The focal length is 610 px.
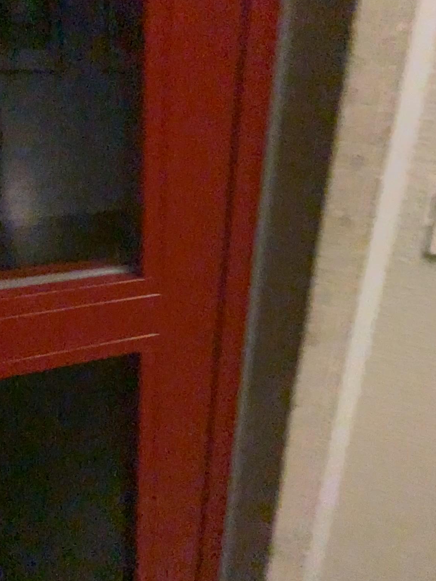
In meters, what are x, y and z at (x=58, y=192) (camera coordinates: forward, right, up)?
(3.34, -0.88, 0.54)

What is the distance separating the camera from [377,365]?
0.79 m

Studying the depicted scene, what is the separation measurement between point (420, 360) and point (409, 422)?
0.37 ft

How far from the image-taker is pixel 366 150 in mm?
579

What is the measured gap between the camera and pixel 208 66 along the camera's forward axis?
554mm

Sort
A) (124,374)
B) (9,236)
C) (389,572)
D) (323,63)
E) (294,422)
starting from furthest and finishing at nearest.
(9,236) → (124,374) → (389,572) → (294,422) → (323,63)

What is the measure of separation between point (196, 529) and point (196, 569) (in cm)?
9

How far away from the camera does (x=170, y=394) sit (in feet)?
2.37

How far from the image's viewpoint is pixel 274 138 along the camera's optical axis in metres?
0.62

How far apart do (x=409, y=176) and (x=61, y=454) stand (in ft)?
5.14

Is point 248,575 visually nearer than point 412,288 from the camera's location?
No

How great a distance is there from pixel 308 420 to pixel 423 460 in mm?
315

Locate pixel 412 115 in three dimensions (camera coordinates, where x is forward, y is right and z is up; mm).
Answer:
(601, 193, 173)

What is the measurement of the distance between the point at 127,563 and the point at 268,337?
1136 mm

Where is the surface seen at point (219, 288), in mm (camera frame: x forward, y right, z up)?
(680, 2, 3)

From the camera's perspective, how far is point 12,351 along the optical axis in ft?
1.99

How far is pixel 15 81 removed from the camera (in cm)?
298

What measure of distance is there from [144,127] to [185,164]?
0.17ft

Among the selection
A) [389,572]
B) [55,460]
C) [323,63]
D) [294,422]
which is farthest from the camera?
[55,460]

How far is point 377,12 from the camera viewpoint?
516 mm

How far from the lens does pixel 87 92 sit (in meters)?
3.15

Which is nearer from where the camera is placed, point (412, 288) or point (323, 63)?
point (323, 63)
